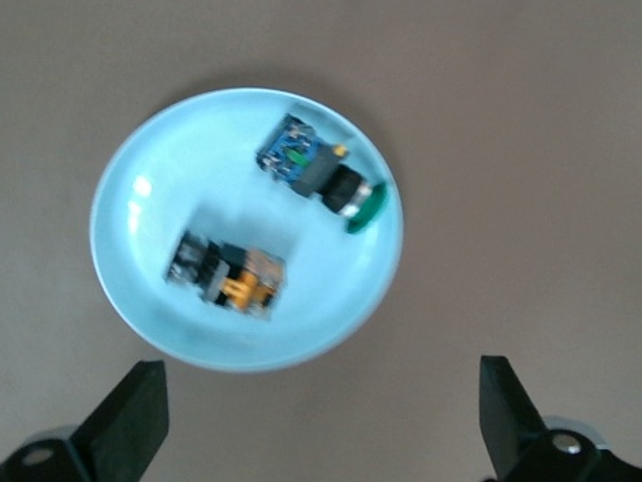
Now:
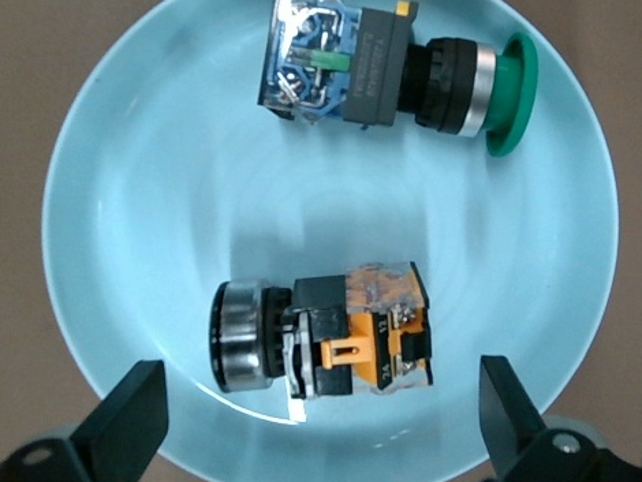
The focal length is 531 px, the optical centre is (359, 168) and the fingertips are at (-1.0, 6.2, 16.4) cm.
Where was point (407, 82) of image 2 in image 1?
[326, 183]
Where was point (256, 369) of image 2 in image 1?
[183, 279]
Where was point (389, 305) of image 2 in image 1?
[264, 275]
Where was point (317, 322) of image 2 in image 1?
[226, 268]
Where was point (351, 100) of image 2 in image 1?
[299, 182]
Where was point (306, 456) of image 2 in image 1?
[175, 330]
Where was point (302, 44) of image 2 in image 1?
[289, 145]
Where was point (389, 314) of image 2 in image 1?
[262, 280]
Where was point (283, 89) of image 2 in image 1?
[270, 159]
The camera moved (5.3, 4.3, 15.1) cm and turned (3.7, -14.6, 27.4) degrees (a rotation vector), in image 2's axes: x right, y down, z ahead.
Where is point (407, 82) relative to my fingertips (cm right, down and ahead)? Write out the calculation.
Same point in image 1: (326, 183)
Lens distortion: small
With the camera's turn undone = (326, 183) rotated by (-3.7, 14.6, -27.4) degrees = (477, 198)
Disparity in y = 198 - 82 = 116 px
Pixels from centre = 198 - 168 = 30 px
Depth = (focal length * move down - pixels from centre * move ahead) / disparity = (531 * 4.3 - 30 * 15.1) / 116 = (2283.3 - 453) / 116 = 1830.3 / 116 = 15.8 cm
Right of the camera = (x - centre x) * depth / focal length = (407 - 359) * 15.8 / 531 = 1.4 cm
Down from the camera = (y - centre y) * depth / focal length = (82 - 168) * 15.8 / 531 = -2.6 cm
Offset = (right, down, depth) - fingertips = (1.4, -2.6, 15.8) - (-1.0, 6.2, 16.4) = (2.4, -8.8, -0.6) cm
Between the fingers? no
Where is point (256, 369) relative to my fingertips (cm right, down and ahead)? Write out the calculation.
Same point in image 1: (183, 279)
Lens distortion: small
With the camera's turn undone = (183, 279) rotated by (-3.7, 14.6, -27.4) degrees = (394, 346)
Disparity in x = 394 - 256 = 138 px
Pixels from centre = 394 - 359 = 35 px
Depth = (focal length * move right - pixels from centre * move ahead) / disparity = (531 * 5.3 - 35 * 15.1) / 138 = (2814.3 - 528.5) / 138 = 2285.8 / 138 = 16.6 cm
Right of the camera = (x - centre x) * depth / focal length = (256 - 359) * 16.6 / 531 = -3.2 cm
Down from the camera = (y - centre y) * depth / focal length = (369 - 168) * 16.6 / 531 = 6.3 cm
Offset = (right, down, depth) - fingertips = (-3.2, 6.3, 16.6) - (-1.0, 6.2, 16.4) = (-2.2, 0.1, 0.2) cm
Between the fingers? maybe
